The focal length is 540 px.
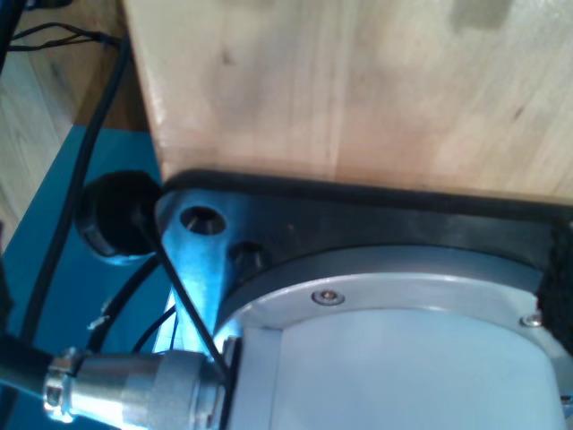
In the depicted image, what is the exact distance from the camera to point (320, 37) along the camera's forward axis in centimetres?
9.9

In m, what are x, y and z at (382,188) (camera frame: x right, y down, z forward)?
(0.023, -0.007, 0.126)

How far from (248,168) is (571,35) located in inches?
2.72

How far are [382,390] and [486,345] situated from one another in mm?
30

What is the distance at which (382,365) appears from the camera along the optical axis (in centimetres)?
12.9

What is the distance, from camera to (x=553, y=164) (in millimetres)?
115

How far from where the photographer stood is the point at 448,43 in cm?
9.7

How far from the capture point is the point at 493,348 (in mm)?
136

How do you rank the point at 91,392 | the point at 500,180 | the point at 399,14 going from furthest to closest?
the point at 91,392, the point at 500,180, the point at 399,14

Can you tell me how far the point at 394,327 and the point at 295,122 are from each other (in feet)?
0.187

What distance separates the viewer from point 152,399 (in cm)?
14.9

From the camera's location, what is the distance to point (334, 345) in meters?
0.136

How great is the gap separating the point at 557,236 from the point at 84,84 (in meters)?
1.106

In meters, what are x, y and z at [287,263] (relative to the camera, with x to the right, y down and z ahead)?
(0.001, 0.012, 0.140)

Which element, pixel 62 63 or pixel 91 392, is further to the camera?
pixel 62 63

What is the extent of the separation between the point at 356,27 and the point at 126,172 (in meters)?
0.077

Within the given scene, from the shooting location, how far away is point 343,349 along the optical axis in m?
0.135

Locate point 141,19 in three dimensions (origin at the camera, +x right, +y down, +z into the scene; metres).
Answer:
(-0.026, -0.037, 0.101)

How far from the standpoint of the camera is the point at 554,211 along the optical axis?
0.406 feet

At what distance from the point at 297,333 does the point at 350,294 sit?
0.018m

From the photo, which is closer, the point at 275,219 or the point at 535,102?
the point at 535,102

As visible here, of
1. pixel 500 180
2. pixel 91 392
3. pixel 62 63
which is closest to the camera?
pixel 500 180

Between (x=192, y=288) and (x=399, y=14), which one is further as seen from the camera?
(x=192, y=288)
